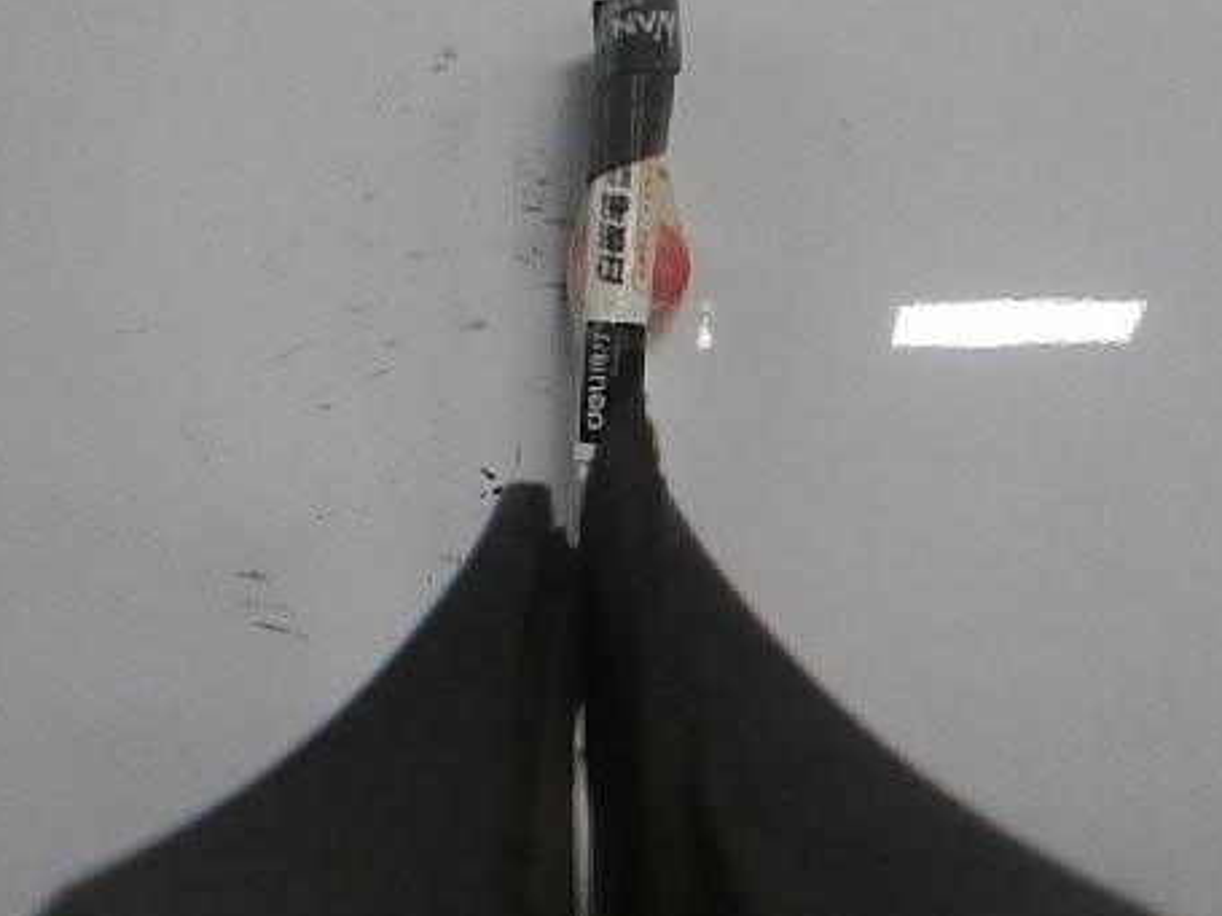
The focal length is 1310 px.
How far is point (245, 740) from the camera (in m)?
0.320
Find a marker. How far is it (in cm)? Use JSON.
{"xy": [627, 294], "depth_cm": 26.3}
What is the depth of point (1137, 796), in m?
0.314
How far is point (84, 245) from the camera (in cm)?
32.9
